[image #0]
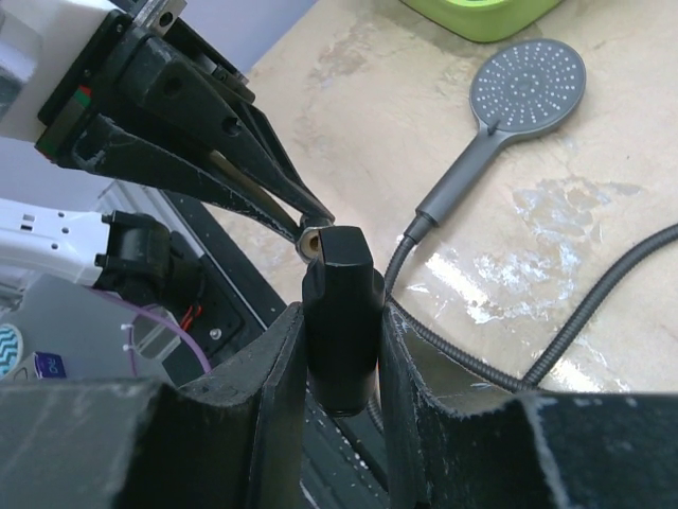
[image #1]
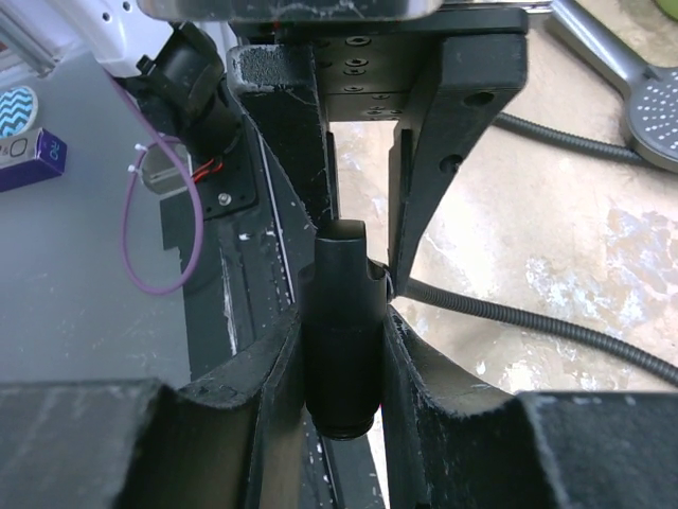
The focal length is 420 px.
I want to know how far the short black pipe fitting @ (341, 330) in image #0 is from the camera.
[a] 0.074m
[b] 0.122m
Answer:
b
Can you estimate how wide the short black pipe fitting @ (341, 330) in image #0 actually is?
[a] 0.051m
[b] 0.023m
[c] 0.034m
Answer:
b
